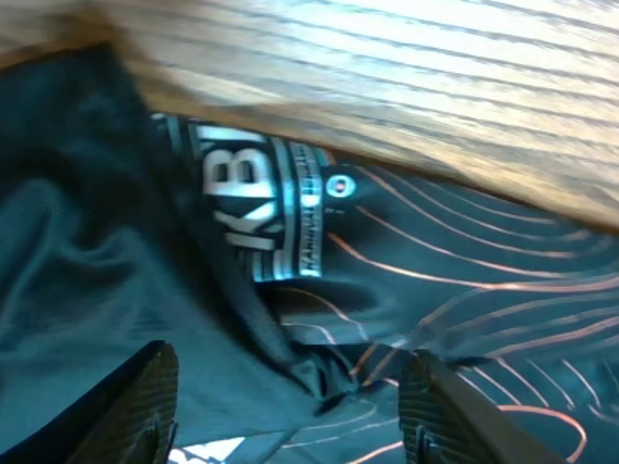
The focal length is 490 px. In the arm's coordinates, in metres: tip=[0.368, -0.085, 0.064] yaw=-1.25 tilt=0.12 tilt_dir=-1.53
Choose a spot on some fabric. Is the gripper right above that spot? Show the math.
Fabric: pixel (54, 230)
Where the gripper would land: (269, 224)
Error right in the picture ≈ -0.060 m
Error up in the picture ≈ 0.002 m
Picture right, in the arm's axes = (cos(yaw), sin(yaw)) = (cos(-1.25), sin(-1.25)) = (0.315, -0.949)
Picture up, in the arm's axes = (-sin(yaw), cos(yaw)) = (0.949, 0.315)
Move = error right * picture right + error up * picture up = -0.060 * (0.315, -0.949) + 0.002 * (0.949, 0.315) = (-0.017, 0.058) m
Goal = tip + move = (0.368, -0.085) + (-0.017, 0.058) = (0.351, -0.027) m
Distance to move = sqrt((-0.017)^2 + 0.058^2) = 0.060 m
Lined up (within 0.02 m)? 0.060 >= 0.02, so no
